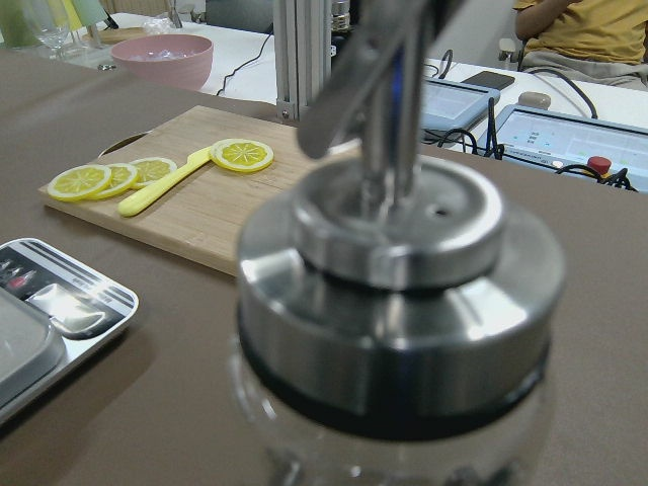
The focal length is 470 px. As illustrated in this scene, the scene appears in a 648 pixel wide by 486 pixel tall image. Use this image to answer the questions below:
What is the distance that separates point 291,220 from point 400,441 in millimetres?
90

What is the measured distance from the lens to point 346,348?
153 millimetres

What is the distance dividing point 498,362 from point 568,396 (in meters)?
0.154

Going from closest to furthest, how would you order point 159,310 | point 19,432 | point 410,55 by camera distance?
point 410,55, point 19,432, point 159,310

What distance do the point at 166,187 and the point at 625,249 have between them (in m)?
0.408

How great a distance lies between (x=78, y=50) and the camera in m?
1.088

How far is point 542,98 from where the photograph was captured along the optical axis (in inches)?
35.50

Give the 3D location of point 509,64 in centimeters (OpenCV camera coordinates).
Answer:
(73.0, -70.1, 184.9)

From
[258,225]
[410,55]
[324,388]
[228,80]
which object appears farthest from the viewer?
[228,80]

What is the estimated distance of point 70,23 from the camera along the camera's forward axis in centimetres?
106.4

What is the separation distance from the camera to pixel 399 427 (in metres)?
0.163

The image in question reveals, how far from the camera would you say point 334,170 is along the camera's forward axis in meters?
0.192

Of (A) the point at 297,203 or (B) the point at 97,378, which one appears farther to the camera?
(B) the point at 97,378

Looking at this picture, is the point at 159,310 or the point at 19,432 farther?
the point at 159,310

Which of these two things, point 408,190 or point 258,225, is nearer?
point 408,190

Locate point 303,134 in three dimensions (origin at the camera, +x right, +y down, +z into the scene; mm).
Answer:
(-8, -38, 165)

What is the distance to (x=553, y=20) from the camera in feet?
5.462

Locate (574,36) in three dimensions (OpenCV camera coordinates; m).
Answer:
(0.855, -0.702, 1.599)

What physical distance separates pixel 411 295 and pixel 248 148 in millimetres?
364

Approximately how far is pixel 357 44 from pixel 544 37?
6.105 feet

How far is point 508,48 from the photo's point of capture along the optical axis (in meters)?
1.754

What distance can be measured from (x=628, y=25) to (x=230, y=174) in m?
1.713

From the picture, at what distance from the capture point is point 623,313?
0.339 meters
